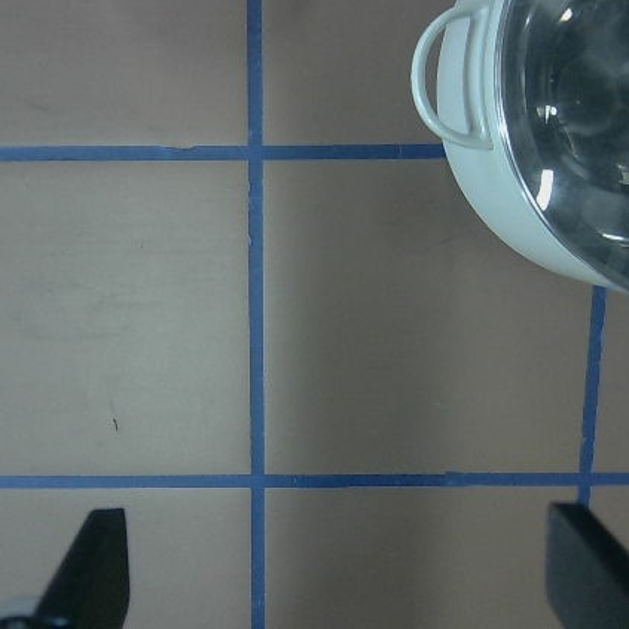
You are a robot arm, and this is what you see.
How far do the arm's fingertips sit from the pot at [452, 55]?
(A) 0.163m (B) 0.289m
B
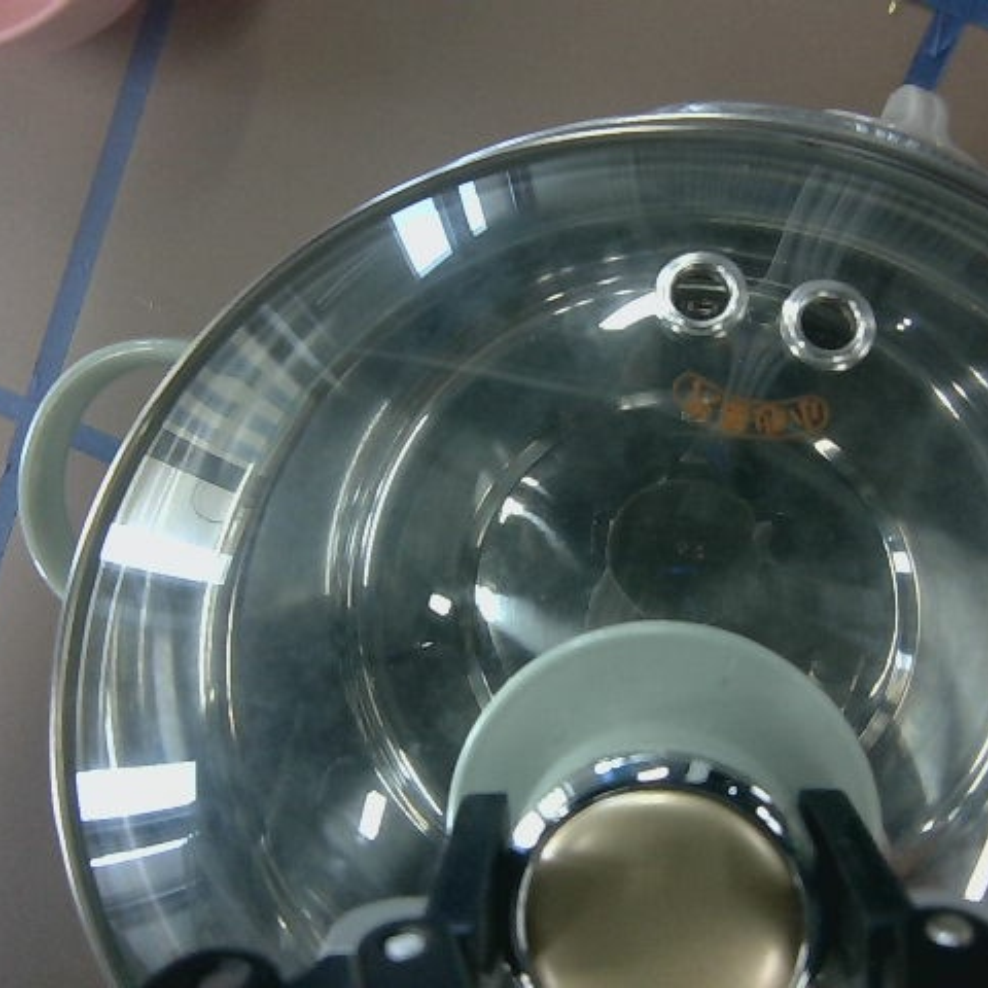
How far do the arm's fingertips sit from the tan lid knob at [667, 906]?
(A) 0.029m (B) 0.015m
A
